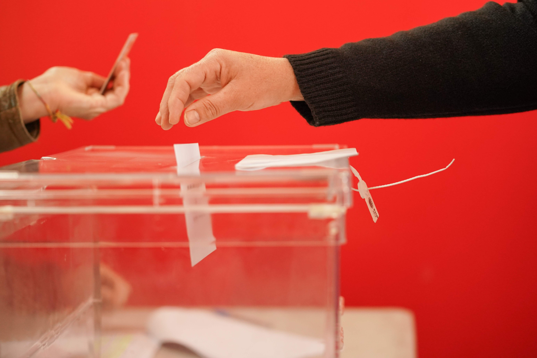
Q: Compare the depth of the spot at (222, 289) and the spot at (393, 64); which is closer to the camera?
A: The spot at (222, 289)
Q: which is deeper the spot at (207, 298) or the white seal string at pixel (368, 196)
A: The white seal string at pixel (368, 196)
Q: How far does the camera sit from the ribbed sweater cuff?
A: 800 mm
